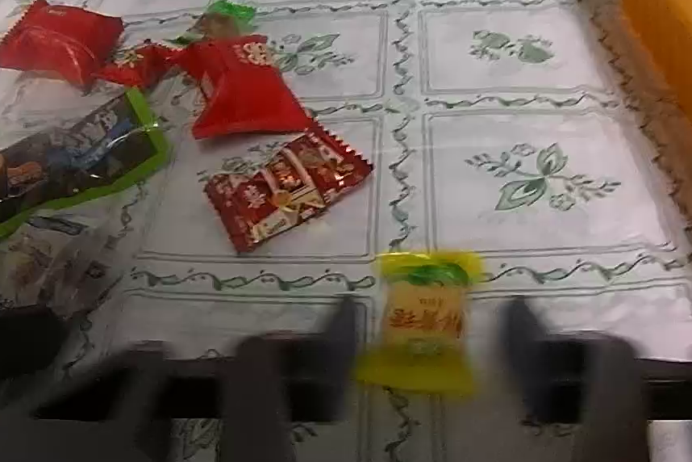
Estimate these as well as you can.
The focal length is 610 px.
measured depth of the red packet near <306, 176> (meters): 0.204
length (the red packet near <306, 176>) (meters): 0.052
